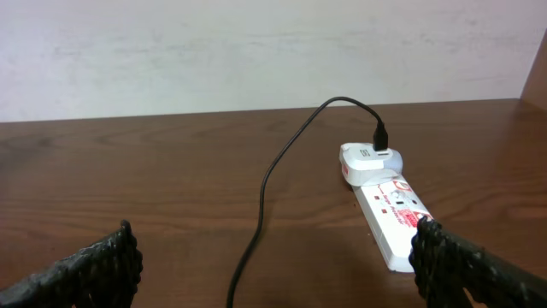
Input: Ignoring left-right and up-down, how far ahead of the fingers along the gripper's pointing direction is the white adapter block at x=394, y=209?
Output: 6.9 inches
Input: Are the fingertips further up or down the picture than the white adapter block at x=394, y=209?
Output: Down
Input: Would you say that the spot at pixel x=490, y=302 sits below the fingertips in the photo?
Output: Yes
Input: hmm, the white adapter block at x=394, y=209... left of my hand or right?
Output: Right
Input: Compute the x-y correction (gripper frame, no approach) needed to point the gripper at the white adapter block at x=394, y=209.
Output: Right: 5.2 inches, down: 4.2 inches
